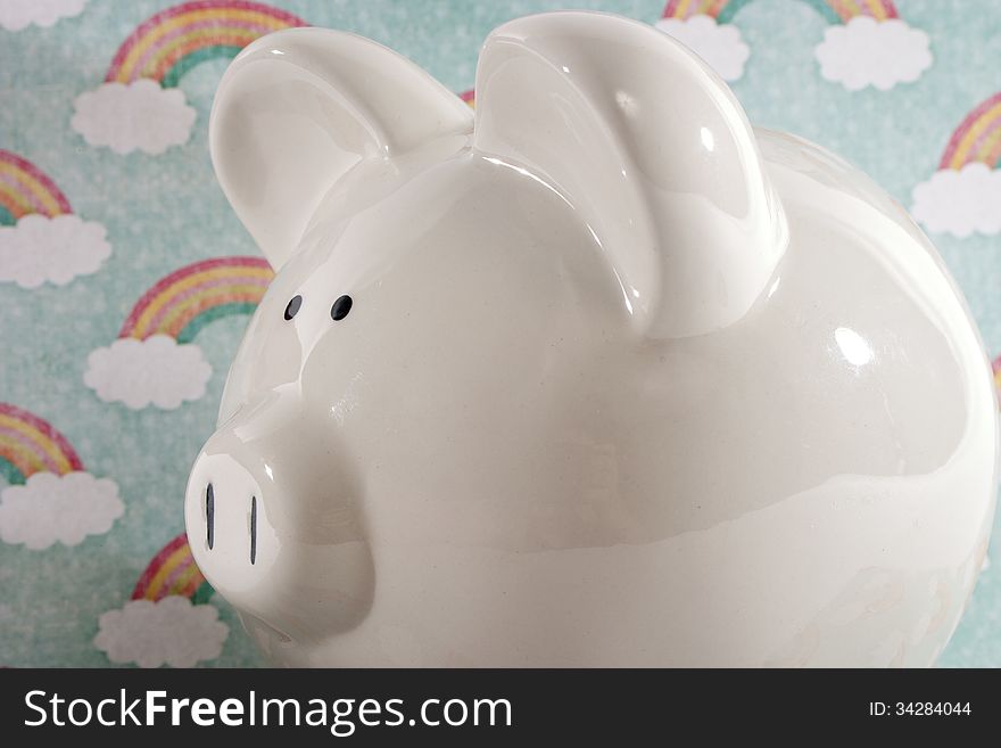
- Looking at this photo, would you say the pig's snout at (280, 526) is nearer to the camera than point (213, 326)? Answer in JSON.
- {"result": true}
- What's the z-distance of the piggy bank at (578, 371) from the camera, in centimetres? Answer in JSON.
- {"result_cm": 38.5}
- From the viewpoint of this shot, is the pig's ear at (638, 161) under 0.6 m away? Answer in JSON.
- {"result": true}
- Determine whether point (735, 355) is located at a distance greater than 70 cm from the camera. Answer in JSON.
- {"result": false}
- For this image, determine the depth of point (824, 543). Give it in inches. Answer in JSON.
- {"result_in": 15.3}
